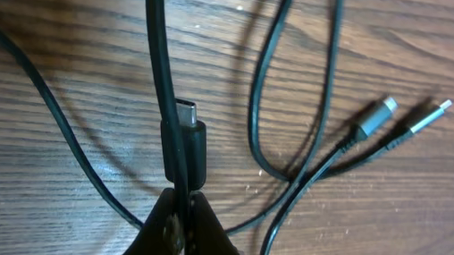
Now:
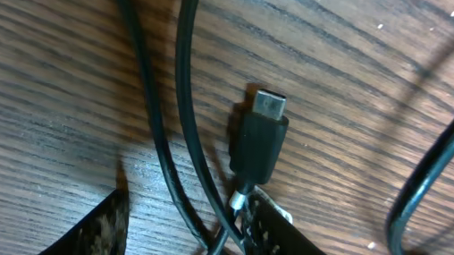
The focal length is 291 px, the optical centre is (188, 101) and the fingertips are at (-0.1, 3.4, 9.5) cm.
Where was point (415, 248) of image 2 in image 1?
[287, 166]
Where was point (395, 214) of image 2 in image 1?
[251, 144]
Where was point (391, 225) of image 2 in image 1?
[254, 154]
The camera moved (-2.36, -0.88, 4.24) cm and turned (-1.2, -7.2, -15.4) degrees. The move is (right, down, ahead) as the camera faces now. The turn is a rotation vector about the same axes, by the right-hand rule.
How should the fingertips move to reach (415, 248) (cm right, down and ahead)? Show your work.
In image 1: (287, 166)
Lens distortion: small
Without the rotation = (287, 166) rotated by (1.2, 7.2, 15.4) degrees = (307, 193)
Disparity in x = 307 - 415 = -108 px
Pixels from centre = 307 - 188 = 119 px
Depth = (focal length × move right - pixels from centre × move ahead) / disparity = (291 × (-2.36) - 119 × 4.24) / (-108) = (-686.76 - 504.56) / (-108) = -1191.32 / (-108) = 11.0 cm
Right of the camera = (x - centre x) × depth / focal length = (415 - 188) × 11.0 / 291 = 8.6 cm
Down from the camera = (y - centre y) × depth / focal length = (248 - 101) × 11.0 / 291 = 5.6 cm
From the fingertips = (right, down, depth) - fingertips = (8.6, 5.6, 11.0) - (-0.1, 3.4, 9.5) = (8.7, 2.2, 1.5) cm
Between the fingers? no
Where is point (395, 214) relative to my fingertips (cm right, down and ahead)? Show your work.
In image 1: (251, 144)
Lens distortion: small
Without the rotation = (251, 144) rotated by (1.2, 7.2, 15.4) degrees = (276, 160)
Disparity in x = 276 - 395 = -119 px
Pixels from centre = 276 - 188 = 88 px
Depth = (focal length × move right - pixels from centre × move ahead) / disparity = (291 × (-2.36) - 88 × 4.24) / (-119) = (-686.76 - 373.12) / (-119) = -1059.88 / (-119) = 8.9 cm
Right of the camera = (x - centre x) × depth / focal length = (395 - 188) × 8.9 / 291 = 6.3 cm
Down from the camera = (y - centre y) × depth / focal length = (214 - 101) × 8.9 / 291 = 3.5 cm
From the fingertips = (right, down, depth) - fingertips = (6.3, 3.5, 8.9) - (-0.1, 3.4, 9.5) = (6.4, 0.1, -0.6) cm
Between the fingers? no
